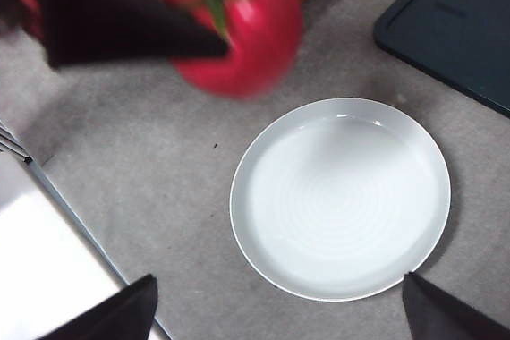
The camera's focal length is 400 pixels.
The camera is separated from the plate at (341, 199) by 35.2 cm.
Relative to the end effector, the plate at (341, 199) falls on the right.
In this image, the tomato at (245, 30) sits on the gripper's left.
Looking through the wrist camera, the vertical separation between the gripper's forward line and the tomato at (245, 30) is 7.3 cm up.
